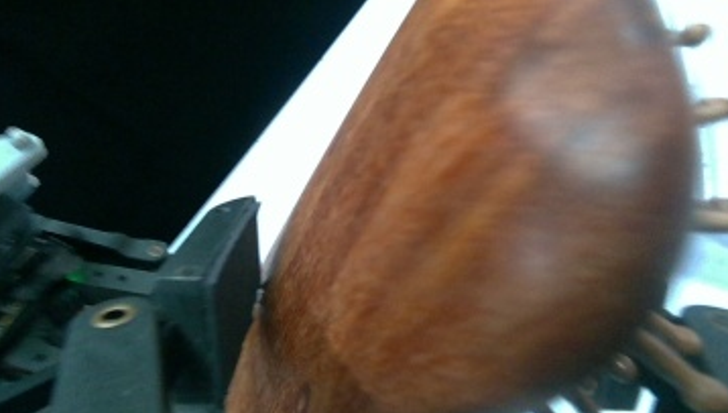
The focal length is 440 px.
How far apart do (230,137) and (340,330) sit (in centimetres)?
124.3

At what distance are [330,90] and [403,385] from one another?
16.88 inches

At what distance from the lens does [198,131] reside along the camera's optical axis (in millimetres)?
1188

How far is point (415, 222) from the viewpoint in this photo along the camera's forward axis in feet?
0.245

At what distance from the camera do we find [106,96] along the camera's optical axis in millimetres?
1028

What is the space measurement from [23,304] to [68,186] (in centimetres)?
106.9

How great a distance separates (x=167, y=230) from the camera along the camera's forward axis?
1.234 metres

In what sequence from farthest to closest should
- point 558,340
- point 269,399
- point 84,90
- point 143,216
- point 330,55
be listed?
point 143,216 → point 84,90 → point 330,55 → point 269,399 → point 558,340

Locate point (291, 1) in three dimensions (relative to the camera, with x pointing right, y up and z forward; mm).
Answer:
(-203, 577, 1233)

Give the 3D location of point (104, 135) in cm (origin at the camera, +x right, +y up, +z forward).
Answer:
(-63.7, 17.5, 105.5)

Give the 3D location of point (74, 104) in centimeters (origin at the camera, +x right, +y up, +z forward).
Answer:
(-67.3, 23.6, 99.3)

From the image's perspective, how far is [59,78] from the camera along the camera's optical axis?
95.8cm

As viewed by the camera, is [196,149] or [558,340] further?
[196,149]

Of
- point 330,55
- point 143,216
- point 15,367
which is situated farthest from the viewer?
point 143,216

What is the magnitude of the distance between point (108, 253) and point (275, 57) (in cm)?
118.3

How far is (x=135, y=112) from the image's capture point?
1077 millimetres

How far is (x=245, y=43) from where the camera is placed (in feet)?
3.893

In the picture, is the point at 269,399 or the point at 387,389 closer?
the point at 387,389

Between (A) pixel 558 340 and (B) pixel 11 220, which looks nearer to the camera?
(A) pixel 558 340

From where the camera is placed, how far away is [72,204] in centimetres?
105.1

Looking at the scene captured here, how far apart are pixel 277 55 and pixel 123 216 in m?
0.615

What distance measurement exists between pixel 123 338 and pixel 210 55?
1.203m

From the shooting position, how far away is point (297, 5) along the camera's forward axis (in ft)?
4.094
